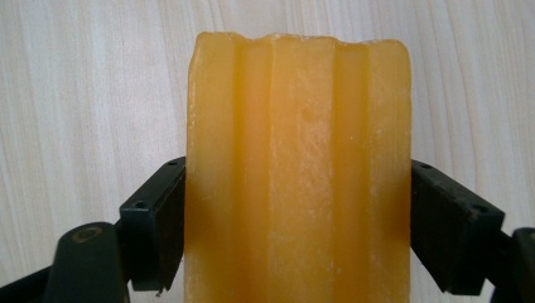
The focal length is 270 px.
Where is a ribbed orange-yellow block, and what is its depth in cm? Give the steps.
Location: (298, 167)
Opposite edges: (186, 167), (409, 169)
Apparent size = √((409 - 186)² + (169 - 167)²) = 223 px
Real size ≈ 6.4 cm
Depth = focal length · real size / apparent size = 270 · 6.4 / 223 = 7.7 cm
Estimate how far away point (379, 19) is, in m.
0.167
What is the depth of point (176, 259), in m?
0.077
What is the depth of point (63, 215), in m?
0.162
